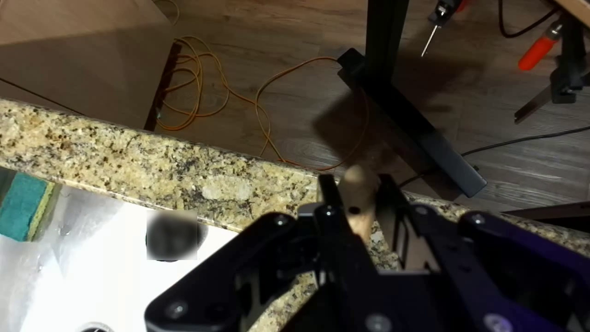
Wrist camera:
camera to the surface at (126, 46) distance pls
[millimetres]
The camera is 1132 millimetres from the surface at (126, 46).
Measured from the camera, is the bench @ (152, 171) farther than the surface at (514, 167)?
nope
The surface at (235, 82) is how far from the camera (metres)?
Maybe 1.390 metres.
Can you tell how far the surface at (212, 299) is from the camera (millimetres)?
Depth: 85 millimetres.
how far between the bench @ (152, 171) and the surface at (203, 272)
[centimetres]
Somewhere around 37.1 centimetres.
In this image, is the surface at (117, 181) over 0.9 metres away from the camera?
nope
